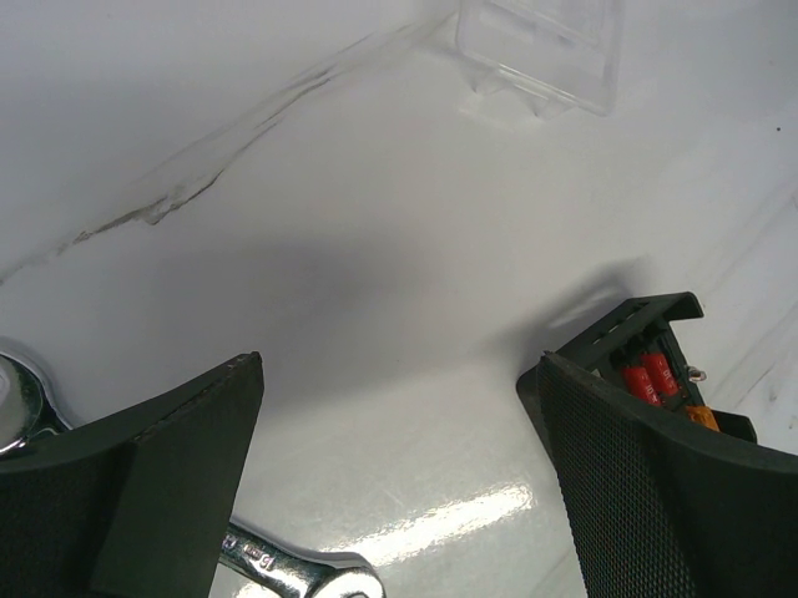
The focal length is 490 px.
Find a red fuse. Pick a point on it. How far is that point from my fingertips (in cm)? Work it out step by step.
Where the fingertips would meet: pixel (378, 359), depth ≈ 15.0 cm
Red fuse: pixel (655, 361), depth ≈ 20.9 cm
Ahead = object depth - fingertip depth = 20.9 - 15.0 = 5.9 cm
Right of the fingertips ≈ 11.7 cm
Down from the fingertips ≈ 0.8 cm
Distance = sqrt(ahead^2 + right^2 + down^2) = sqrt(5.9^2 + 11.7^2 + 0.8^2) = 13.1 cm
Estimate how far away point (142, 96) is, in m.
0.176
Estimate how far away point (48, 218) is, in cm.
16.3
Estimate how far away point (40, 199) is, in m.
0.162
